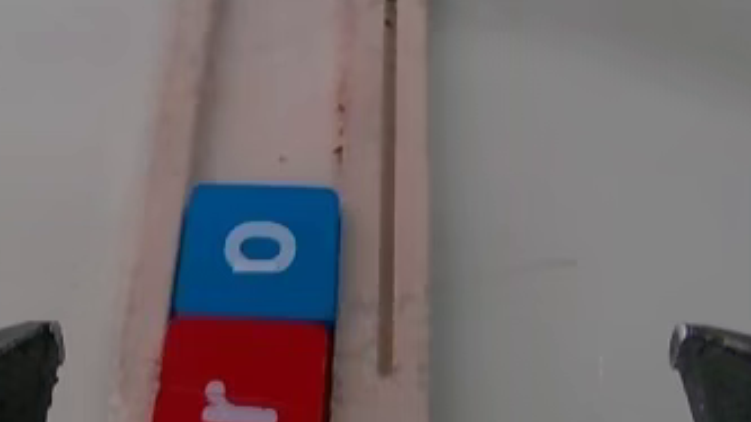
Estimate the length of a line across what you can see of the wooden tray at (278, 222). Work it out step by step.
Real span ≈ 5.8 cm
Endpoints: (143, 222), (427, 222)
Span in the image = 427 − 143 = 284 px
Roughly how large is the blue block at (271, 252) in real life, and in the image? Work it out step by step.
Real span ≈ 3.1 cm
Endpoints: (181, 247), (337, 256)
Span in the image = √((337 − 181)² + (256 − 247)²) = 156 px
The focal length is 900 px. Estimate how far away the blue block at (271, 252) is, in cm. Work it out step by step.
Depth = focal length × real span ÷ span in the image = 900 × 3.1 ÷ 156 = 17.9 cm
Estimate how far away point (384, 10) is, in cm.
21.5
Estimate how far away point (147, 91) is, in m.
0.203
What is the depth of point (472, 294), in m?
0.175
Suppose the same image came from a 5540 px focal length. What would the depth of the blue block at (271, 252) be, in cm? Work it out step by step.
Depth = focal length × real span ÷ span in the image = 5540 × 3.1 ÷ 156 = 110.1 cm
